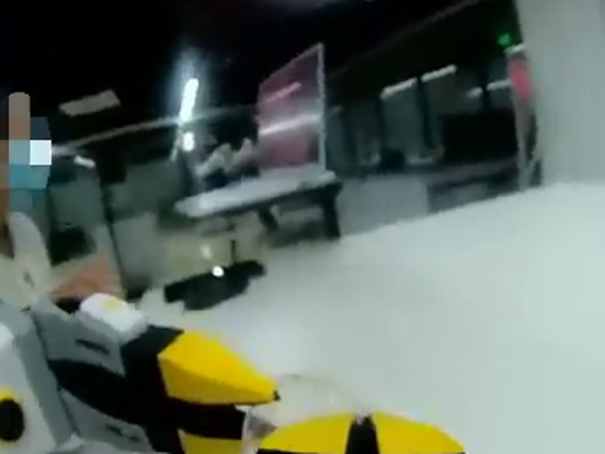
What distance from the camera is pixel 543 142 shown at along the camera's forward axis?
2560mm

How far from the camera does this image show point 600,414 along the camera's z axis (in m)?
0.149

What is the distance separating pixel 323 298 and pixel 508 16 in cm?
358.9

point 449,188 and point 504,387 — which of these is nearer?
point 504,387

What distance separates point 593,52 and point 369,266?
9.219 ft

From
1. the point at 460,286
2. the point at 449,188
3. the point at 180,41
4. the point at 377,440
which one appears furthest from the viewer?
the point at 449,188

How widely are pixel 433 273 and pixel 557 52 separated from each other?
2896 mm

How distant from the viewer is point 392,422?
0.314ft

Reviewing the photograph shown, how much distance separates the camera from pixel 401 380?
25.5 cm

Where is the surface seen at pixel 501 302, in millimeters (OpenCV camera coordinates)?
(200, 77, 337)

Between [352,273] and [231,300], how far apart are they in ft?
0.574

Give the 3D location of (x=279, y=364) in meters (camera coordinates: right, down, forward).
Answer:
(-0.022, 0.121, 0.317)

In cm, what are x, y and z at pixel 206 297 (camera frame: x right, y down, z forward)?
(-13.6, 9.7, 51.1)

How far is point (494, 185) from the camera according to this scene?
8.151 feet

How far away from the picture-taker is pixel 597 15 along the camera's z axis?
1790 millimetres

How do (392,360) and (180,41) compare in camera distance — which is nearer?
(392,360)

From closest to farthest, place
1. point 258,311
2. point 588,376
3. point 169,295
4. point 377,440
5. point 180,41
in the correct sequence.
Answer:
point 377,440 < point 588,376 < point 258,311 < point 169,295 < point 180,41

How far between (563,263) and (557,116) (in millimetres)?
2763

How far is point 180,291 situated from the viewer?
55.3cm

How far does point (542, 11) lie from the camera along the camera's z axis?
219.1 centimetres

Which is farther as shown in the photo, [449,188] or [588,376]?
[449,188]

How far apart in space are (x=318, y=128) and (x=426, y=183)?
68.43 inches

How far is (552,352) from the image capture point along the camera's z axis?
9.00 inches
